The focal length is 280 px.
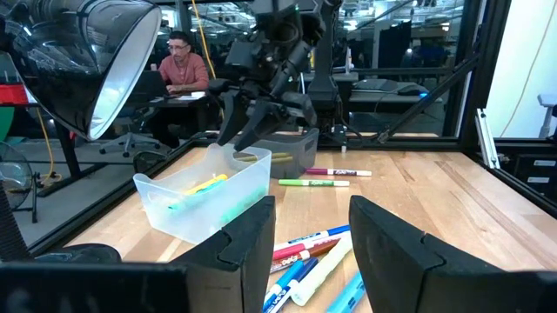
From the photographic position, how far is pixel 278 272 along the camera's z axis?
335 mm

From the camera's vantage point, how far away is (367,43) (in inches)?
122.88

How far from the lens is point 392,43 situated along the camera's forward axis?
122.26 inches

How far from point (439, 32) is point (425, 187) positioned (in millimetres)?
3225

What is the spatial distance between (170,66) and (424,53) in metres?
2.68

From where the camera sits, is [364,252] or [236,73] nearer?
[364,252]

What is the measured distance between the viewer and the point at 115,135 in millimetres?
3605

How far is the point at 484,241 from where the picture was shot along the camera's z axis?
1.239 feet

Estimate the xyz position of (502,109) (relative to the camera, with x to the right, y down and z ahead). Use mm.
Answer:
(1929, -429, 2431)

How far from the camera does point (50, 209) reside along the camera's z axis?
7.132 ft

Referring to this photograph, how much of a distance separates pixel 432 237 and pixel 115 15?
9.80 inches

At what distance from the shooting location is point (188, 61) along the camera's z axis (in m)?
2.55

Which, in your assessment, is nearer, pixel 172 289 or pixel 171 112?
pixel 172 289

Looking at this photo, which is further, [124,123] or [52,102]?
[124,123]

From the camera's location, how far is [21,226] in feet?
6.33

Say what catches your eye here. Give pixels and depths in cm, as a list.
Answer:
- person (178, 64): 253.4 cm

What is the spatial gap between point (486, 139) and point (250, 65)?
1.896 feet

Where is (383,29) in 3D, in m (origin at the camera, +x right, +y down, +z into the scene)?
(1.118, -1.425, 3.067)
